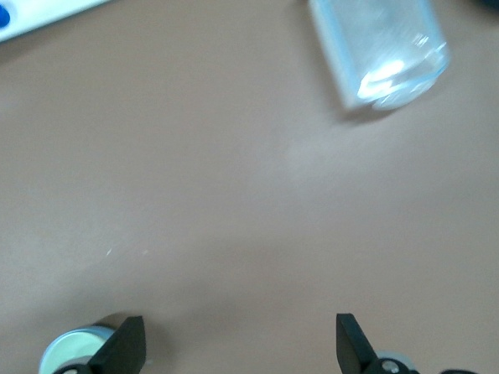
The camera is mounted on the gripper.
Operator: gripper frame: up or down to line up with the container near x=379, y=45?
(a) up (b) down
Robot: a
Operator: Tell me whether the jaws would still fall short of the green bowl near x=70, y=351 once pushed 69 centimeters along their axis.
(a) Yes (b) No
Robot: b
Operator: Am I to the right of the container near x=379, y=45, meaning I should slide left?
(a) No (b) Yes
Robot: a
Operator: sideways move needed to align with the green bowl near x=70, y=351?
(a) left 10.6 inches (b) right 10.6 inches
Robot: a
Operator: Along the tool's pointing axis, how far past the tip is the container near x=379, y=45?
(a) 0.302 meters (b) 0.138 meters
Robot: a
